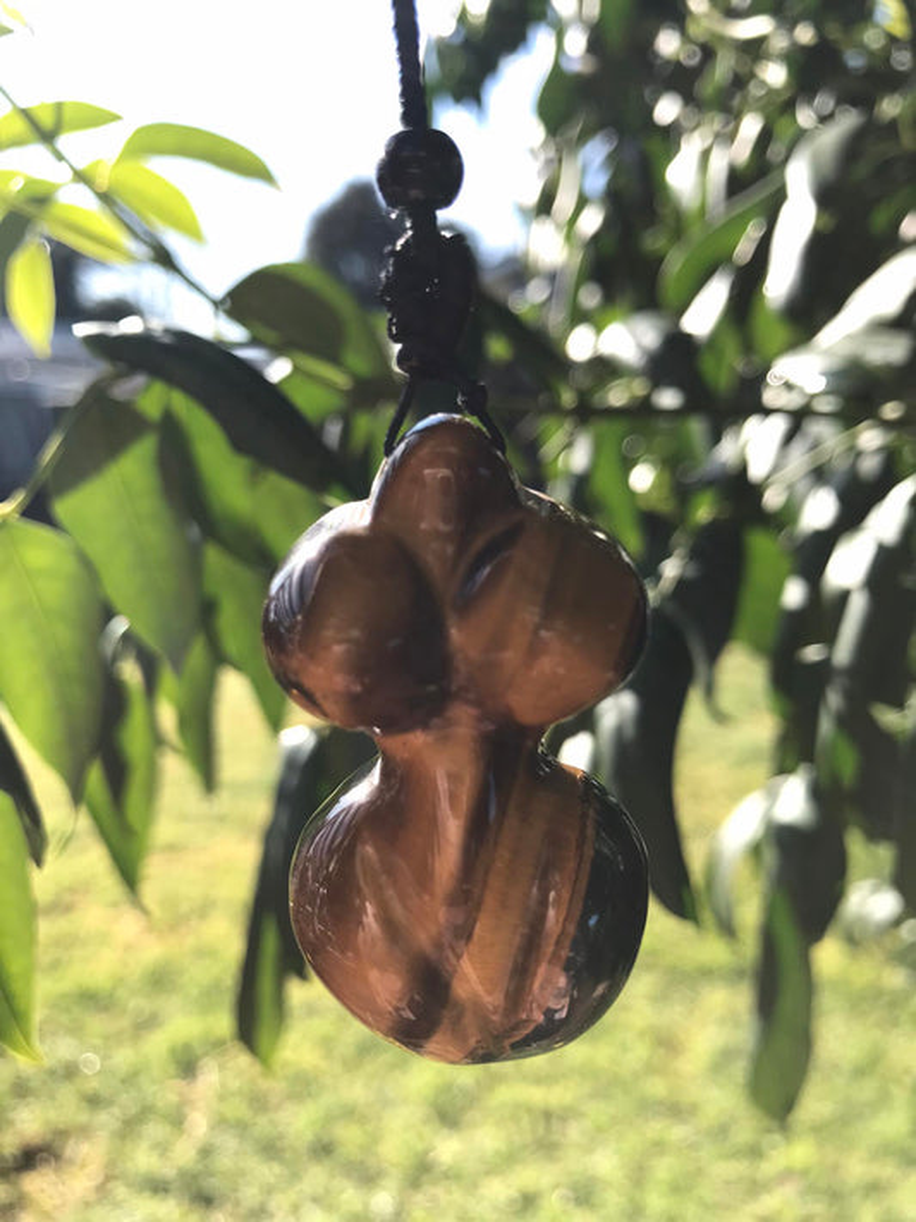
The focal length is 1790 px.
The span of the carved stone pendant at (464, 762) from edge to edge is 26 mm.
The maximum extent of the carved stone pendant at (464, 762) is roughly 47 mm.
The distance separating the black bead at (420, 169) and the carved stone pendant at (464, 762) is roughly 46 mm.
